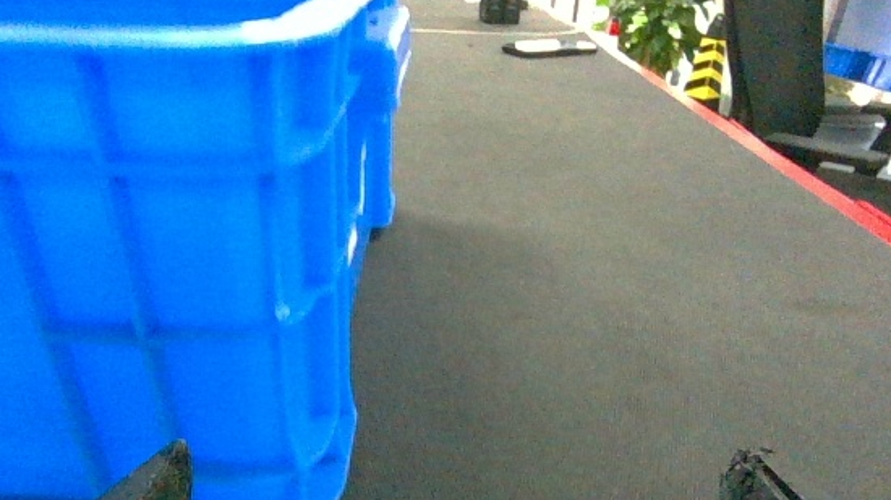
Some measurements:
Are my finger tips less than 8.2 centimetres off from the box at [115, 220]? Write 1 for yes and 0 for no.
0

